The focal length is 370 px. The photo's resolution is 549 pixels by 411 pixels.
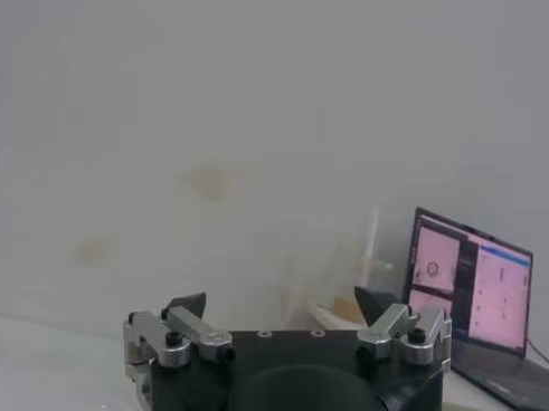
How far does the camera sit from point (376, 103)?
82.4cm

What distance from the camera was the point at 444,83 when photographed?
87.7cm

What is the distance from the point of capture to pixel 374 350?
15.0cm

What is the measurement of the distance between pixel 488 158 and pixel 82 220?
0.93m

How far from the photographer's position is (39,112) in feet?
1.99

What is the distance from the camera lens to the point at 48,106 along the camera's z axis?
612 millimetres

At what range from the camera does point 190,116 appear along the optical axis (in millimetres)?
694

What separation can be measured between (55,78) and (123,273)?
1.165ft

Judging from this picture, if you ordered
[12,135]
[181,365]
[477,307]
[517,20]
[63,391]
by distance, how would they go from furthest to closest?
[517,20] → [477,307] → [12,135] → [63,391] → [181,365]

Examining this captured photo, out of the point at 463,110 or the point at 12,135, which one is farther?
the point at 463,110

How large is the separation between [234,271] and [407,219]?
0.42m

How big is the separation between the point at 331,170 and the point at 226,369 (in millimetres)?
684

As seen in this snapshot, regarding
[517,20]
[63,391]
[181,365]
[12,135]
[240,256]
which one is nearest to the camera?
[181,365]

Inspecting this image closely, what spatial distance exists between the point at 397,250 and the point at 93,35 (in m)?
0.76

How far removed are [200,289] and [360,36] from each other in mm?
631

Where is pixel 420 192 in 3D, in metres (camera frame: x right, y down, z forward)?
(0.343, -0.030, 0.872)

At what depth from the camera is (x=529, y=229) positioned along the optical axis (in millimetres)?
985

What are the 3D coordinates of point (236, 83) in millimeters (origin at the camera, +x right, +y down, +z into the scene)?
(-75, -238, 721)

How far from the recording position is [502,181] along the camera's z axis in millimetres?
949

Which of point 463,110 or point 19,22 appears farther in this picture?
point 463,110

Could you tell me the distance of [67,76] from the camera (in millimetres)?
621

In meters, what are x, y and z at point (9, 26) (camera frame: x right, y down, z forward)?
(-0.436, -0.295, 0.594)

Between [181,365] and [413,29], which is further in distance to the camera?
[413,29]
